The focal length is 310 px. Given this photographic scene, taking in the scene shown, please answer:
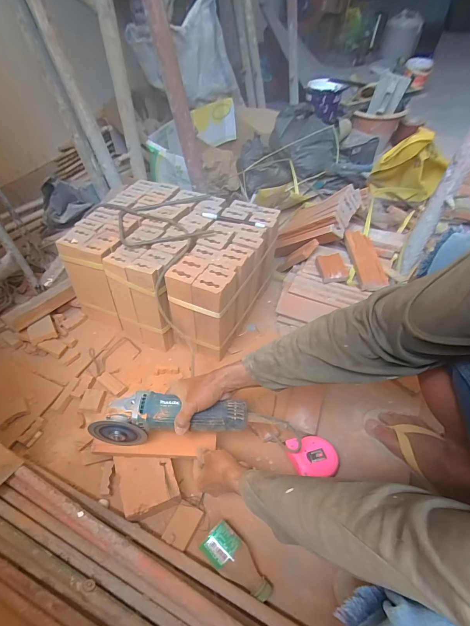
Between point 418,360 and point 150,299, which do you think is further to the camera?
point 150,299

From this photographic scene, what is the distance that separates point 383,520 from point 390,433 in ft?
1.368

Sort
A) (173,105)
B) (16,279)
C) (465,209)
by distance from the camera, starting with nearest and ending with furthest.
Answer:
(173,105), (16,279), (465,209)

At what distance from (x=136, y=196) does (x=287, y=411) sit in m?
0.656

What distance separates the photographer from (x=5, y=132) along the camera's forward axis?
1162 mm

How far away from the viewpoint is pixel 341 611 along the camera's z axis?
0.720ft

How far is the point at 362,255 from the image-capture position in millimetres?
886

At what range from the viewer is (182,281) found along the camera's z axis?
0.621 metres

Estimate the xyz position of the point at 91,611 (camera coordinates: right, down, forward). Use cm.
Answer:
(-20.8, 43.4, 35.3)

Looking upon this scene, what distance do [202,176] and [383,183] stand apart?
67.9 centimetres

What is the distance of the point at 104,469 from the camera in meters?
0.531

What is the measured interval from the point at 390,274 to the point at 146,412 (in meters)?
0.699

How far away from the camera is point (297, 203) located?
1.209 metres

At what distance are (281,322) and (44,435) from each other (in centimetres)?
63.7

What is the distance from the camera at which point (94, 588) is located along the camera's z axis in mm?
366

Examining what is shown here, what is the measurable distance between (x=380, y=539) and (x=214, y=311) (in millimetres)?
471

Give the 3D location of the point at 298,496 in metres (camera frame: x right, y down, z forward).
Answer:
(0.068, 0.206, 0.313)

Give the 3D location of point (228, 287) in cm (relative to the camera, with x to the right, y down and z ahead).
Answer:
(-2.1, -3.7, 62.3)

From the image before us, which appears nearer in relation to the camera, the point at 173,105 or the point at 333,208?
the point at 173,105

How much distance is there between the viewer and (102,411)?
25.24 inches

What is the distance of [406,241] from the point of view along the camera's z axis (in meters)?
0.892

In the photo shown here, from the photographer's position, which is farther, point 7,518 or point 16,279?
point 16,279

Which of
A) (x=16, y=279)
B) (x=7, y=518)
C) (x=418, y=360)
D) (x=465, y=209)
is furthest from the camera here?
(x=465, y=209)
